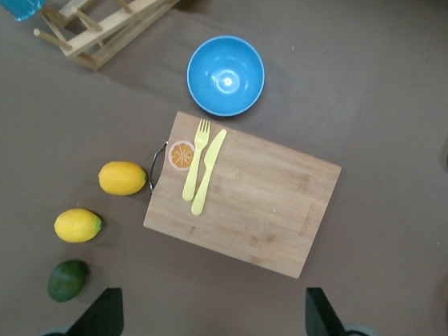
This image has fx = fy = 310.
To be in line with the yellow knife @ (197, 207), the fingertips should slide 0.063 m to the left.
The left/right displacement of the cutting board @ (270, 193) relative to the tool tip is 0.078 m to the right.
The approach depth from the fingertips to the cutting board @ (270, 193) is about 0.435 m.
From where the picture was taken, the yellow knife is about 0.605 m away.
